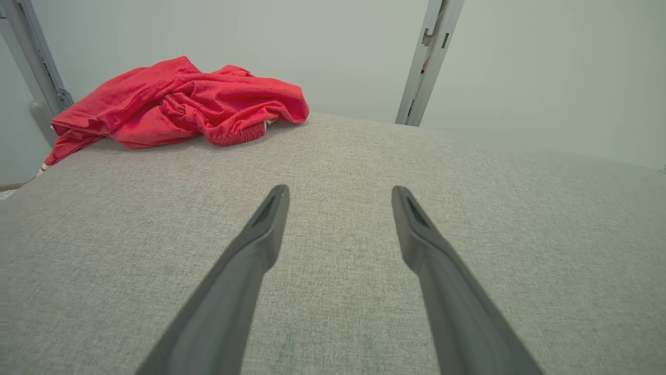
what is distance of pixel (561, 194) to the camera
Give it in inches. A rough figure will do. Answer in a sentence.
I'd estimate 12 in.
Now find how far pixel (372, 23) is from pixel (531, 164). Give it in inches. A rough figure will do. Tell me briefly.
Looks like 18 in.
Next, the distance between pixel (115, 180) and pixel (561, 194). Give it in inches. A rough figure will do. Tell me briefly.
~20 in
